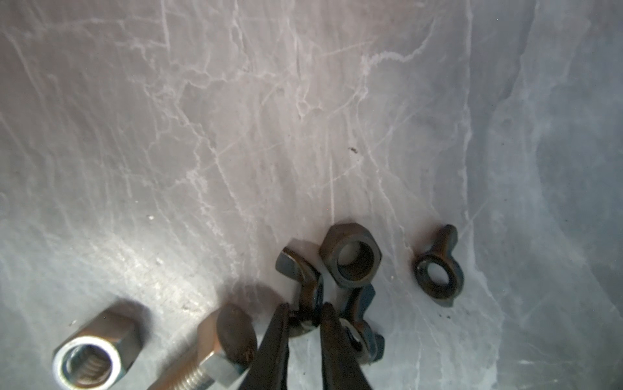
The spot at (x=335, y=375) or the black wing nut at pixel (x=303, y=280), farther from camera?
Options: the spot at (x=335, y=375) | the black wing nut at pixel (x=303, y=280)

the black wing nut at pixel (x=303, y=280)

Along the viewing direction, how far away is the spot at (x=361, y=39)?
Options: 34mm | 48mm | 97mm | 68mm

97mm

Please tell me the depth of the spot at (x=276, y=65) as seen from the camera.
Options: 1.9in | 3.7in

3.7in

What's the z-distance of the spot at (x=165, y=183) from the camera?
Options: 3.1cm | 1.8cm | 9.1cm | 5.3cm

9.1cm

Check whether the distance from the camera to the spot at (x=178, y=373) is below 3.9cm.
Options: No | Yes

No

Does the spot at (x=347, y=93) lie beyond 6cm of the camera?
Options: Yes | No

Yes

